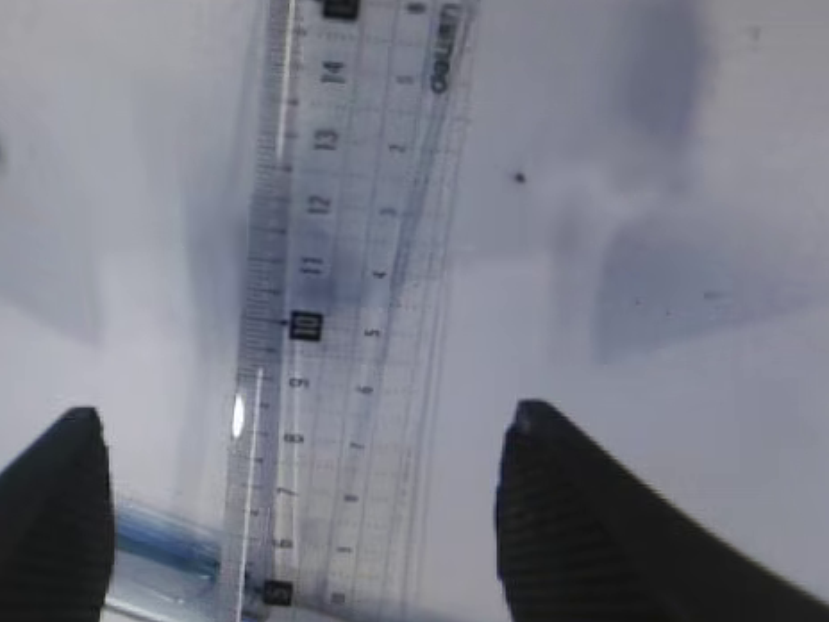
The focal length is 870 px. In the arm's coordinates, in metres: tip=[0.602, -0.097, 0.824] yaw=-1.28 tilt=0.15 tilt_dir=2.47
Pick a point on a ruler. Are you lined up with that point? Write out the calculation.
Ruler: at (349, 281)
Spot straight below the gripper: (314, 326)
Error right in the picture ≈ 0.005 m
Error up in the picture ≈ 0.008 m
Picture right, in the arm's axes = (cos(yaw), sin(yaw)) = (cos(-1.28), sin(-1.28)) = (0.287, -0.958)
Picture up, in the arm's axes = (-sin(yaw), cos(yaw)) = (0.958, 0.287)
Move = error right × picture right + error up × picture up = 0.005 × (0.287, -0.958) + 0.008 × (0.958, 0.287) = (0.009, -0.002) m
New position = tip + move = (0.602, -0.097) + (0.009, -0.002) = (0.611, -0.099) m
Length of the move = √(0.009² + (-0.002)²) = 0.009 m
Lined up (within 0.02 m)? 0.009 < 0.02, so yes
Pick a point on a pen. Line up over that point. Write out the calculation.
Pen: at (163, 574)
Spot straight below the gripper: (314, 326)
Error right in the picture ≈ -0.026 m
Error up in the picture ≈ -0.048 m
Picture right, in the arm's axes = (cos(yaw), sin(yaw)) = (cos(-1.28), sin(-1.28)) = (0.287, -0.958)
Picture up, in the arm's axes = (-sin(yaw), cos(yaw)) = (0.958, 0.287)
Move = error right × picture right + error up × picture up = -0.026 × (0.287, -0.958) + (-0.048) × (0.958, 0.287) = (-0.053, 0.011) m
New position = tip + move = (0.602, -0.097) + (-0.053, 0.011) = (0.549, -0.086) m
Length of the move = √((-0.053)² + 0.011²) = 0.054 m
Already lined up (within 0.02 m)? 0.054 ≥ 0.02, so no
